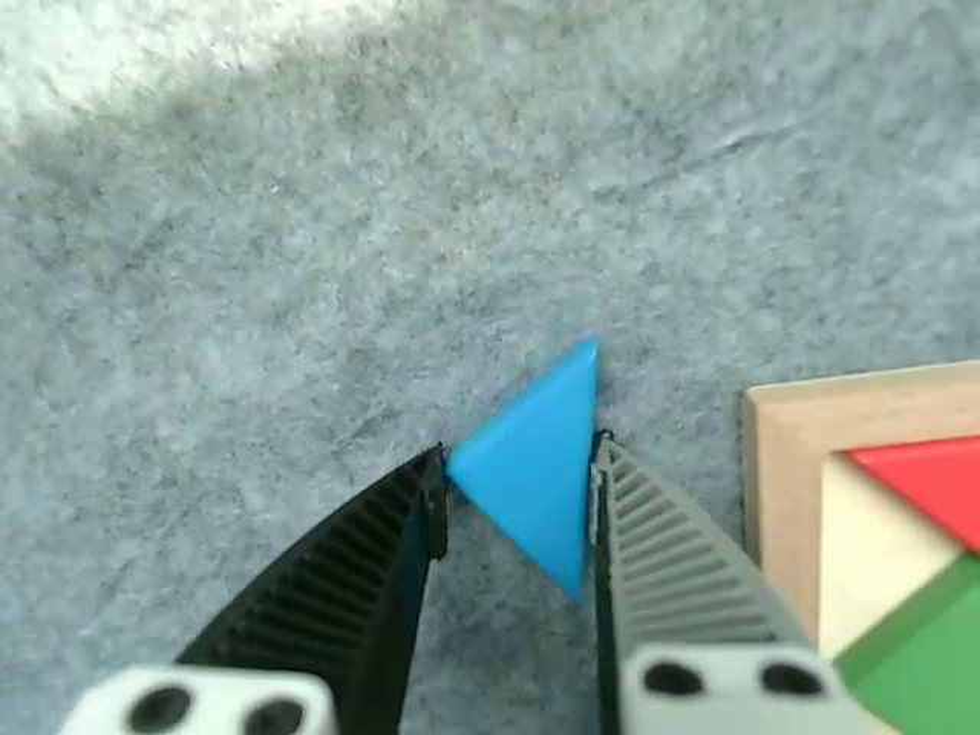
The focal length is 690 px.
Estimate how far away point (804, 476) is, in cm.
11.4
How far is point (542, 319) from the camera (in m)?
0.115
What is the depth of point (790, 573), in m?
0.120
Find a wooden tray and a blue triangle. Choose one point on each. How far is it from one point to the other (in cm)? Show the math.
Wooden tray: at (784, 476), depth ≈ 11.4 cm
Blue triangle: at (535, 476), depth ≈ 11.6 cm
Offset in the image plane ≈ 4.1 cm
Depth offset = 11.6 - 11.4 = 0.2 cm
Distance = √(offset in the image plane² + depth offset²) = √(4.1² + 0.2²) = 4.1 cm
